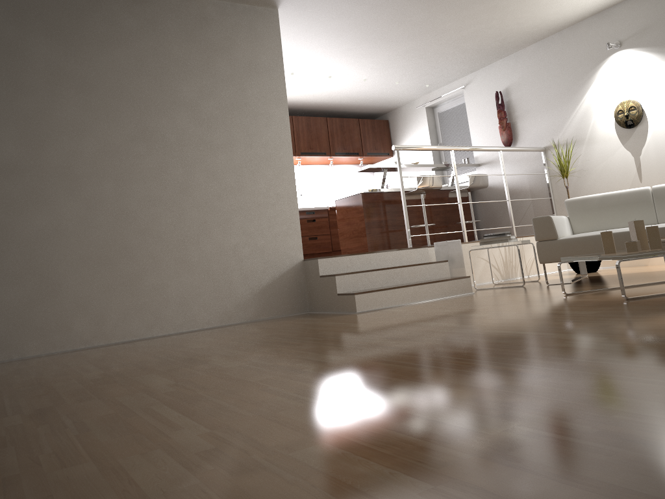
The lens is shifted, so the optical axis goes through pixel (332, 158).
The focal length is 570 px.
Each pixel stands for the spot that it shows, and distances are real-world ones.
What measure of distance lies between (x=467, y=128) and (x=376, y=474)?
7.60 m

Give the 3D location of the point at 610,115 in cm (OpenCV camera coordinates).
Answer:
(306, -47, 626)

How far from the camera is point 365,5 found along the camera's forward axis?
5522mm

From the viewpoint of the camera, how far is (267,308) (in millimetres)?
4696

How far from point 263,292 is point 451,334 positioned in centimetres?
239

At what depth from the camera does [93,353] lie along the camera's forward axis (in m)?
3.57

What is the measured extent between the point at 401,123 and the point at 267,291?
524 cm

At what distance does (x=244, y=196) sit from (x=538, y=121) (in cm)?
408

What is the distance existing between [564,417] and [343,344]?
160 cm

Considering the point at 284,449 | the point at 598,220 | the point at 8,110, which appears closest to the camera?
the point at 284,449

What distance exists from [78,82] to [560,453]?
4184 millimetres

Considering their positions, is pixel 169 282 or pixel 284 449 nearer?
pixel 284 449

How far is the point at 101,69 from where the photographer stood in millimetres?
4420

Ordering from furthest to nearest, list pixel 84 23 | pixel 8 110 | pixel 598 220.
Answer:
pixel 598 220 > pixel 84 23 > pixel 8 110

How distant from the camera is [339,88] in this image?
8.04m

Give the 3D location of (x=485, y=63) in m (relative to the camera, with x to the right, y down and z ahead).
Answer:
(2.06, -1.28, 7.67)

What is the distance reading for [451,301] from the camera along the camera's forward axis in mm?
4336

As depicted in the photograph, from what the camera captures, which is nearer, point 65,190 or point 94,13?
point 65,190

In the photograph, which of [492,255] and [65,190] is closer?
[65,190]

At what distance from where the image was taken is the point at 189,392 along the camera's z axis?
6.45 ft

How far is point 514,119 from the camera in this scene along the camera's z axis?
7.40 meters

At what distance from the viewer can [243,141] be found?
16.1ft

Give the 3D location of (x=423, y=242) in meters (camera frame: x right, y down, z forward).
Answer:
(1.17, 1.08, 7.32)
